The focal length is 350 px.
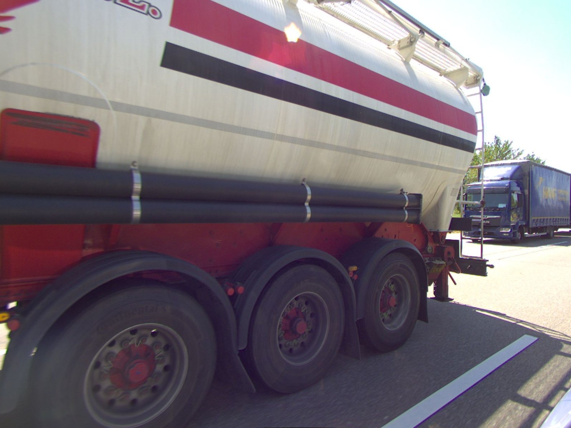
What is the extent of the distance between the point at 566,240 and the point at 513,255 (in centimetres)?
890

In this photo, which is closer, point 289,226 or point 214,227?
point 214,227

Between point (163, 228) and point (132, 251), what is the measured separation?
0.91 ft

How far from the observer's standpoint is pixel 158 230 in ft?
8.53

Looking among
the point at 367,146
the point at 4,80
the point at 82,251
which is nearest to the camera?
the point at 4,80

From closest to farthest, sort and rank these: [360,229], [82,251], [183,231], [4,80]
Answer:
[4,80] → [82,251] → [183,231] → [360,229]

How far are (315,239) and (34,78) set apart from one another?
2.66m

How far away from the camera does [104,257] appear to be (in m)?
2.51

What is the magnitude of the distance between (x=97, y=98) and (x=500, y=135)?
2002 inches

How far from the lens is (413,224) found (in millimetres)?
4892

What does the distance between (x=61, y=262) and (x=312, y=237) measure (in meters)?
2.24

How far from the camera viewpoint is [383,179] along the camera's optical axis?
12.9ft

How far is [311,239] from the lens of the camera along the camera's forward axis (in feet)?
11.9

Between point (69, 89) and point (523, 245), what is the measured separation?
1716 centimetres

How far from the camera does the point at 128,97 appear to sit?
81.3 inches

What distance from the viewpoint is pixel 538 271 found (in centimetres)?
842

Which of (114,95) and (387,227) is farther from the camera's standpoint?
(387,227)

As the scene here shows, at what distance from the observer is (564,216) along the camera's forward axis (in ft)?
67.6

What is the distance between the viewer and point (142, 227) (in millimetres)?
2525

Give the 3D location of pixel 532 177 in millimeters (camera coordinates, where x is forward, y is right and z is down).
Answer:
(17276, 12407, -1743)

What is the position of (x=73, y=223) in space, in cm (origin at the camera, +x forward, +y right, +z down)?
(228, -133, 6)

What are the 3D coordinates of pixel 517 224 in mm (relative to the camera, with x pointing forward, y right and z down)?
(16485, 11077, 463)
